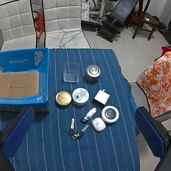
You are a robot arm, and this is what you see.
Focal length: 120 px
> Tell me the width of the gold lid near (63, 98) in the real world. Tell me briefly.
6.5 centimeters, roughly.
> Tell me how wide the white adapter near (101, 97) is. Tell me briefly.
Probably around 5.3 centimeters.
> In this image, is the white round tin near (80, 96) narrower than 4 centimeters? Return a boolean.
False
